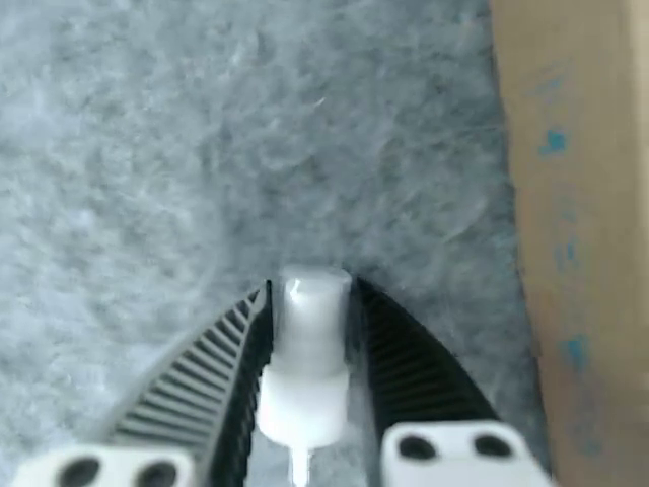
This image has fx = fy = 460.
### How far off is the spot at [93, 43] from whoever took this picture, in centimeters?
11.4 centimeters

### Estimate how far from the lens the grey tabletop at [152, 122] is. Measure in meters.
0.118 meters

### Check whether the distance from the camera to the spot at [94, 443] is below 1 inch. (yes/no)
no

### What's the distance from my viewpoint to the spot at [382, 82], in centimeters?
11.4 centimeters

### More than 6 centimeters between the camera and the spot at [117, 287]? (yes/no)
yes

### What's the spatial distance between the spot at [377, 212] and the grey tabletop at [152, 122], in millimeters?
63 millimeters

